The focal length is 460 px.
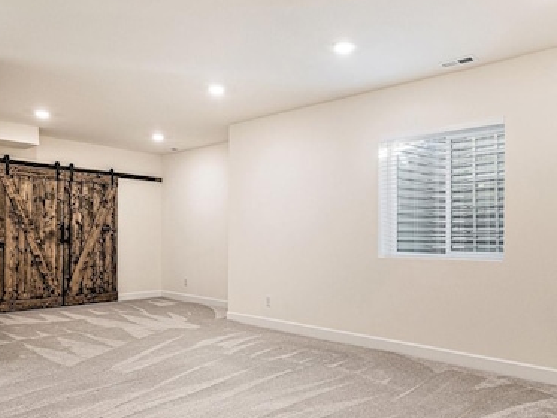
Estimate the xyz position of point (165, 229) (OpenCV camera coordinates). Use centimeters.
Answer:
(-205, 38, 867)

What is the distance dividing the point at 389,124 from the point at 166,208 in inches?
206

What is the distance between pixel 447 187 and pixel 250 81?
7.05 feet

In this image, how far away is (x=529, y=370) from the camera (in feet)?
11.3

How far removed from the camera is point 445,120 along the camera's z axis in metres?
4.14

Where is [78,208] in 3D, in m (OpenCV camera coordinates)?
(-3.18, 0.00, 7.72)

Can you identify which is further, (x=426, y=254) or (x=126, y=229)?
(x=126, y=229)

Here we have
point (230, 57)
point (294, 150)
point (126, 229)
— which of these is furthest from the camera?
point (126, 229)

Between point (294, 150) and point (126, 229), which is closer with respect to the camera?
point (294, 150)

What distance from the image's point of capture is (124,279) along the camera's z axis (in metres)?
8.21

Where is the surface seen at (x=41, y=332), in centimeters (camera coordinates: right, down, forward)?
(-272, 143, 552)

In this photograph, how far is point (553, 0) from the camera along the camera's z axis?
2822 millimetres

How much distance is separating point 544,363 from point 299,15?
3184mm

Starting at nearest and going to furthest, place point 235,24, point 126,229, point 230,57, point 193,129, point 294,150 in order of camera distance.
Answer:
point 235,24 < point 230,57 < point 294,150 < point 193,129 < point 126,229

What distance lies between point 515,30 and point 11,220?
6.91m

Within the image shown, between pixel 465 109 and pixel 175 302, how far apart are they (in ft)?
18.8

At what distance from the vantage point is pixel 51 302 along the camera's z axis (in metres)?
7.32

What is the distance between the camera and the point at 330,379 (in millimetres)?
3562

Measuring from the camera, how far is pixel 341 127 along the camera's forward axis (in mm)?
5027

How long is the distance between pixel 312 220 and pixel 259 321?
153 cm

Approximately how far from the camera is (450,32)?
10.9 ft

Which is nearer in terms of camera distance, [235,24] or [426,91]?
[235,24]

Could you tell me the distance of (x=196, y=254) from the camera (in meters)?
7.97
